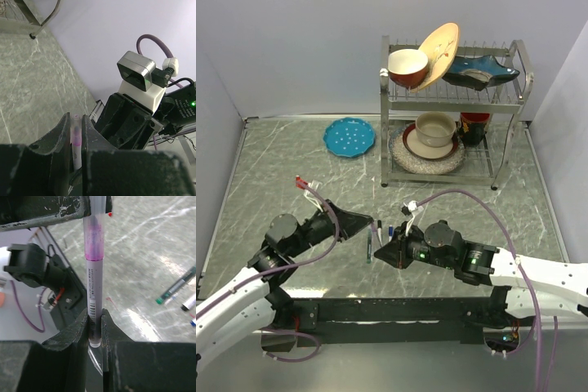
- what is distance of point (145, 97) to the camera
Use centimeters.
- 21.1 centimetres.
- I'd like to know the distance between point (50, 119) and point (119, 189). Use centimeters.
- 46.3 centimetres.
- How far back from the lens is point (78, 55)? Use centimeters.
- 78.1 centimetres.
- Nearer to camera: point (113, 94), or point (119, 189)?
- Point (119, 189).
